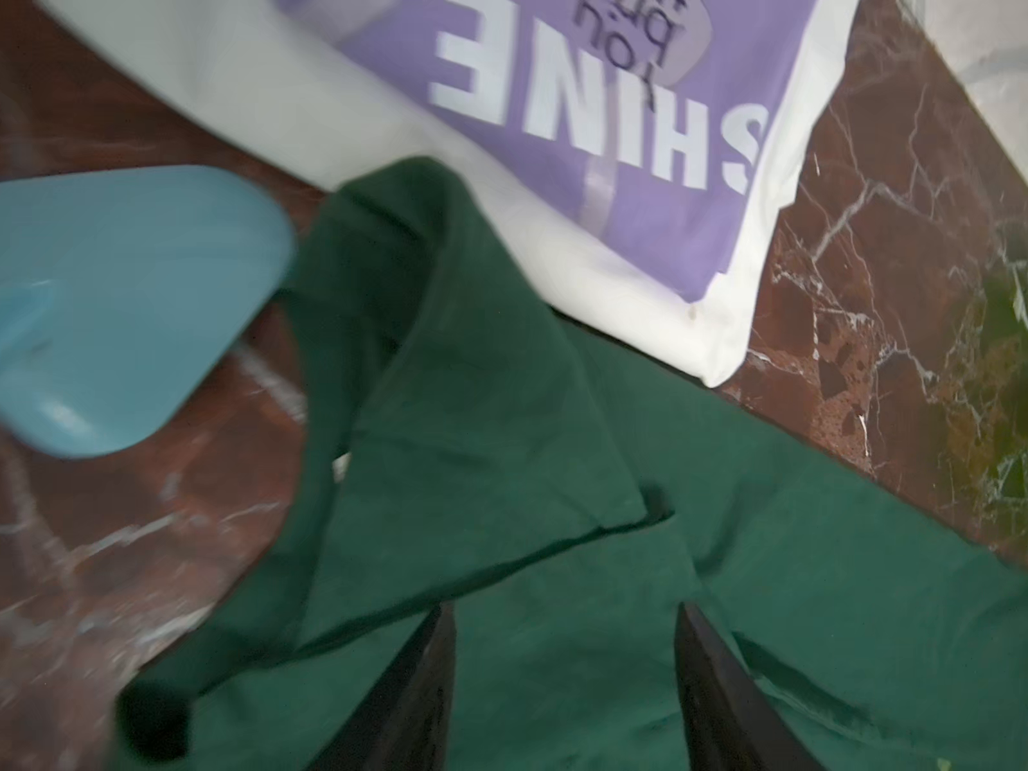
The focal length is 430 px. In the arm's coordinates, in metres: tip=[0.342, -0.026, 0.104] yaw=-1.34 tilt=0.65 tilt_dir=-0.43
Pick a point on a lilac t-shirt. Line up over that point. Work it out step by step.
Lilac t-shirt: pixel (620, 100)
Where the gripper would land: (466, 526)
Error right in the image ≈ 0.044 m
Error up in the image ≈ 0.148 m
Image right, in the arm's axes = (cos(yaw), sin(yaw)) = (cos(-1.34), sin(-1.34)) = (0.229, -0.973)
Image up, in the arm's axes = (-sin(yaw), cos(yaw)) = (0.973, 0.229)
Move = error right × image right + error up × image up = 0.044 × (0.229, -0.973) + 0.148 × (0.973, 0.229) = (0.154, -0.009) m
Target = tip + move = (0.342, -0.026) + (0.154, -0.009) = (0.496, -0.035) m
Length of the move = √(0.154² + (-0.009)²) = 0.154 m
Lined up before the move (within 0.02 m)? 0.154 ≥ 0.02, so no
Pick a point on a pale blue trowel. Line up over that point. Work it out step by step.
Pale blue trowel: pixel (114, 274)
Where the gripper would land: (466, 526)
Error right in the image ≈ -0.101 m
Error up in the image ≈ 0.080 m
Image right, in the arm's axes = (cos(yaw), sin(yaw)) = (cos(-1.34), sin(-1.34)) = (0.229, -0.973)
Image up, in the arm's axes = (-sin(yaw), cos(yaw)) = (0.973, 0.229)
Move = error right × image right + error up × image up = -0.101 × (0.229, -0.973) + 0.080 × (0.973, 0.229) = (0.055, 0.117) m
Target = tip + move = (0.342, -0.026) + (0.055, 0.117) = (0.397, 0.091) m
Length of the move = √(0.055² + 0.117²) = 0.129 m
Lined up before the move (within 0.02 m)? 0.129 ≥ 0.02, so no
